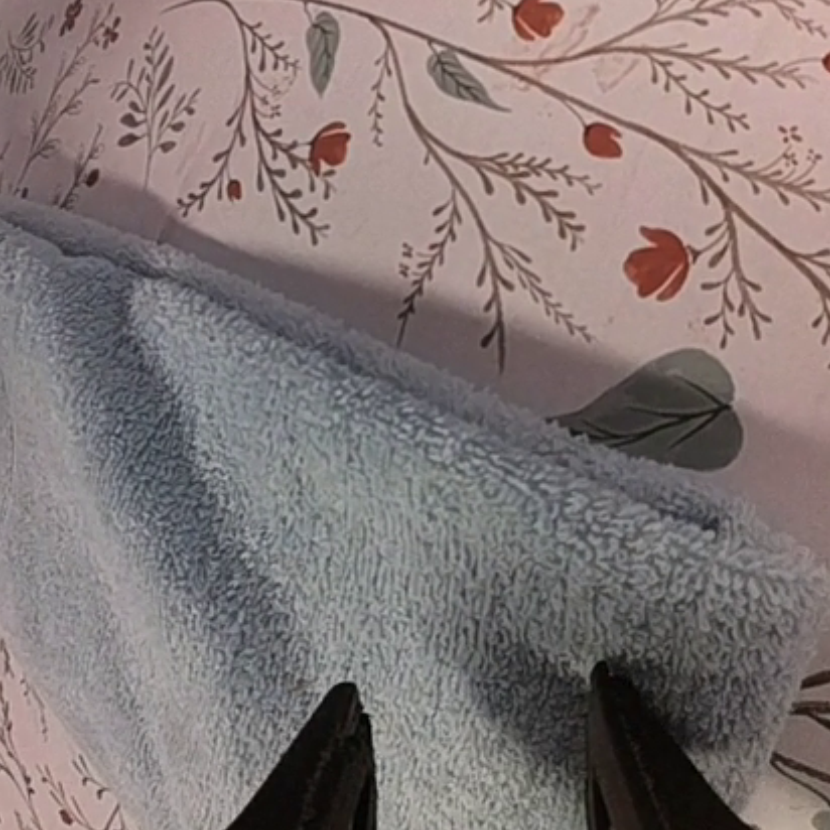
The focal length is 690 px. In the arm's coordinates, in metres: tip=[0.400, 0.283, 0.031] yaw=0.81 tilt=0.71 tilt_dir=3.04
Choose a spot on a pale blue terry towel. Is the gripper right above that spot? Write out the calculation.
Pale blue terry towel: pixel (218, 508)
Where the gripper would land: (510, 686)
Offset right in the image ~ -0.063 m
Offset up in the image ~ 0.027 m
Image right, in the arm's axes = (cos(yaw), sin(yaw)) = (cos(0.81), sin(0.81)) = (0.689, 0.724)
Image up, in the arm's axes = (-sin(yaw), cos(yaw)) = (-0.724, 0.689)
Move = offset right * image right + offset up * image up = -0.063 * (0.689, 0.724) + 0.027 * (-0.724, 0.689) = (-0.063, -0.027) m
Target = tip + move = (0.400, 0.283) + (-0.063, -0.027) = (0.337, 0.256) m
Distance to move = sqrt((-0.063)**2 + (-0.027)**2) = 0.069 m
Lined up (within 0.02 m)? 0.069 >= 0.02, so no
